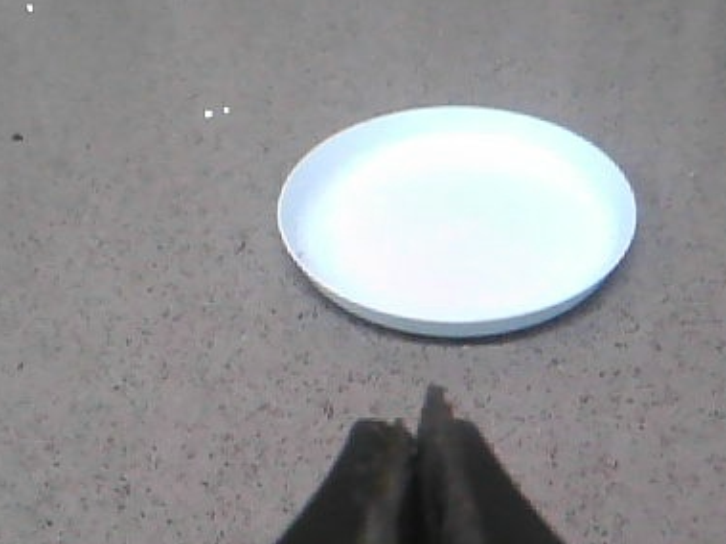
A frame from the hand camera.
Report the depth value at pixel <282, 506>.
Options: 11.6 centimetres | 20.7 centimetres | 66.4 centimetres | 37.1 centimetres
37.1 centimetres
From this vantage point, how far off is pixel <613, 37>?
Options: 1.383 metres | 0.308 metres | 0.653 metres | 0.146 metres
0.653 metres
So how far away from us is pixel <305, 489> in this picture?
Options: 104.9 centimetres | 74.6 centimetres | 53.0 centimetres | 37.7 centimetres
37.7 centimetres
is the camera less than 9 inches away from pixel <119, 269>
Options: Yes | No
No
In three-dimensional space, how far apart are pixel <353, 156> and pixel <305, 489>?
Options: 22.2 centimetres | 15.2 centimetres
22.2 centimetres
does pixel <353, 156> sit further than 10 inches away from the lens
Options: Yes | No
Yes
